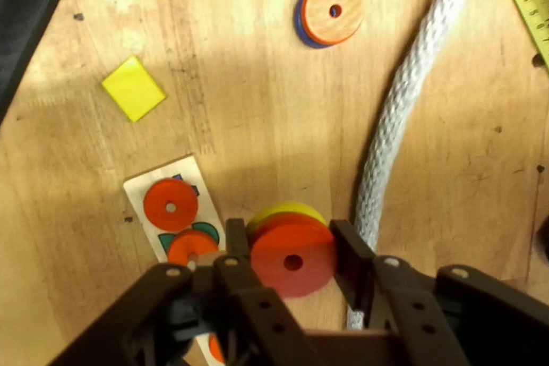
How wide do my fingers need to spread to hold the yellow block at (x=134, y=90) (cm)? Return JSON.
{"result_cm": 3.3}
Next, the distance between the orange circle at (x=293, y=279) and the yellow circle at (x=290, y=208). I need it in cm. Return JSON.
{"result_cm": 2.8}
